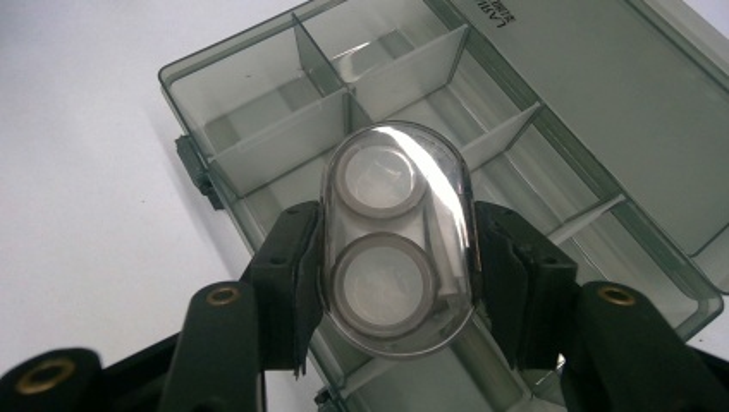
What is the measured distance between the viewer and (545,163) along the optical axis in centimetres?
18.6

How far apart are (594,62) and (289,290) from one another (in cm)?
21.8

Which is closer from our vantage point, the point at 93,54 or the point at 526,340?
the point at 526,340

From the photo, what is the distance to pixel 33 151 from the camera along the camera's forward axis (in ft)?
0.612

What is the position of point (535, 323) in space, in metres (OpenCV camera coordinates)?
(0.031, 0.022, 0.068)

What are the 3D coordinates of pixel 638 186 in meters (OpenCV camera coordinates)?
(0.136, -0.010, 0.184)

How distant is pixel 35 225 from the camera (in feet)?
0.572

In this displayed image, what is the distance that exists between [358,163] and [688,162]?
195mm

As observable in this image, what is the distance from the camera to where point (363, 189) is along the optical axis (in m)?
0.084

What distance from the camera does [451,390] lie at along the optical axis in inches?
6.17

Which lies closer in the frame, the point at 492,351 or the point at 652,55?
the point at 492,351

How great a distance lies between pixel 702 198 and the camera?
0.181 meters

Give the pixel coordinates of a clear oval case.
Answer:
(398, 236)

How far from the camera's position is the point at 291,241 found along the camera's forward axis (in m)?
0.077

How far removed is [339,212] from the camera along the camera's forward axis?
8.5 cm

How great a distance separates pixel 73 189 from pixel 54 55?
0.277 ft

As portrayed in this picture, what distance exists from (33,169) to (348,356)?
0.179 metres
